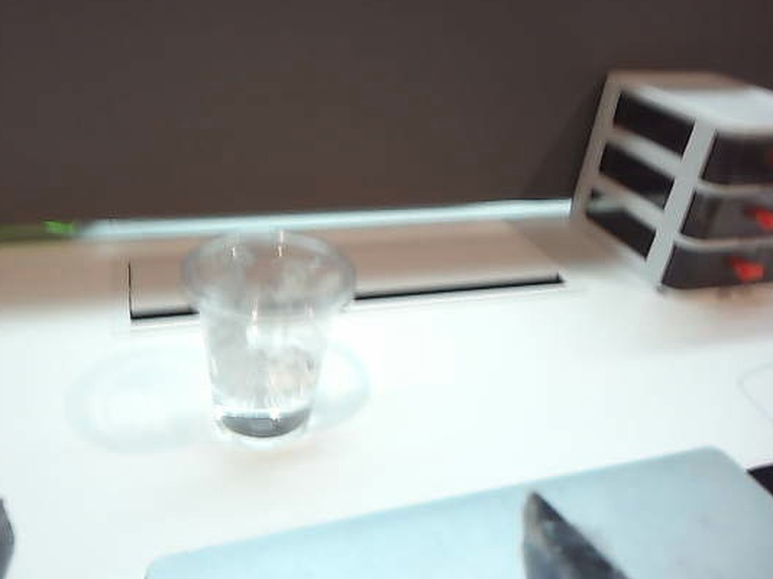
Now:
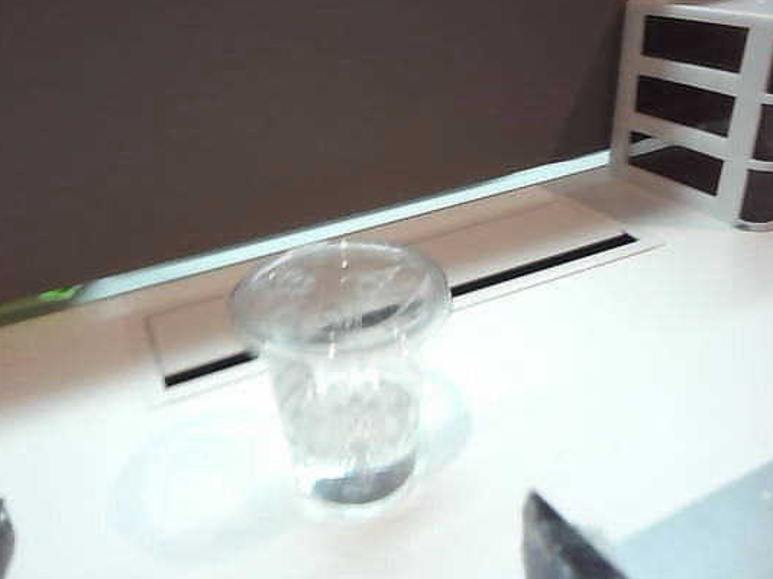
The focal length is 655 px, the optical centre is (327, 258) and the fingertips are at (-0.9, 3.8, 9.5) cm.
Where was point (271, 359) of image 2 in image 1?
[206, 314]
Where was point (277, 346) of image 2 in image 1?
[212, 305]
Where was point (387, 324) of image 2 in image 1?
[299, 302]
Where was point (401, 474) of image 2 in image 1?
[294, 421]
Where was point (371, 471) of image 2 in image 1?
[267, 413]
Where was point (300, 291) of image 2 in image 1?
[240, 265]
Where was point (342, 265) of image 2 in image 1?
[278, 251]
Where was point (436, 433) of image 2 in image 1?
[337, 398]
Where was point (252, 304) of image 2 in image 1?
[199, 269]
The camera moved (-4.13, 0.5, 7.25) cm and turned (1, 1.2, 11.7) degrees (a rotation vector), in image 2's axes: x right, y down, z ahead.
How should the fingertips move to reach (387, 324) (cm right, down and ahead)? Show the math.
Same point in image 1: (299, 302)
Lens distortion: small
With the camera's turn undone = (299, 302) rotated by (-1, -1.2, -11.7) degrees = (296, 320)
Shift in x = 296 - 387 = -91 px
Pixels from centre = 296 - 327 = -31 px
Depth = (focal length · move right - pixels from centre · move ahead) / shift = (655 · (-4.13) - (-31) · 7.25) / (-91) = (-2705.15 - (-224.75)) / (-91) = -2480.4 / (-91) = 27.3 cm
Right of the camera = (x - centre x) · depth / focal length = (387 - 327) · 27.3 / 655 = 2.5 cm
Down from the camera = (y - centre y) · depth / focal length = (324 - 258) · 27.3 / 655 = 2.8 cm
From the fingertips = (right, down, depth) - fingertips = (2.5, 2.8, 27.3) - (-0.9, 3.8, 9.5) = (3.4, -1.0, 17.8) cm
If I closed now, would that point be between the fingertips? no
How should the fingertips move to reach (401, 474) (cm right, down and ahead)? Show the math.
Same point in image 1: (294, 421)
Lens distortion: small
With the camera's turn undone = (294, 421) rotated by (-1, -1.2, -11.7) degrees = (315, 438)
Shift in x = 315 - 401 = -86 px
Pixels from centre = 315 - 327 = -12 px
Depth = (focal length · move right - pixels from centre · move ahead) / shift = (655 · (-4.13) - (-12) · 7.25) / (-86) = (-2705.15 - (-87)) / (-86) = -2618.15 / (-86) = 30.4 cm
Right of the camera = (x - centre x) · depth / focal length = (401 - 327) · 30.4 / 655 = 3.4 cm
Down from the camera = (y - centre y) · depth / focal length = (474 - 258) · 30.4 / 655 = 10.0 cm
From the fingertips = (right, down, depth) - fingertips = (3.4, 10.0, 30.4) - (-0.9, 3.8, 9.5) = (4.3, 6.2, 20.9) cm
If I closed now, would that point be between the fingertips? no
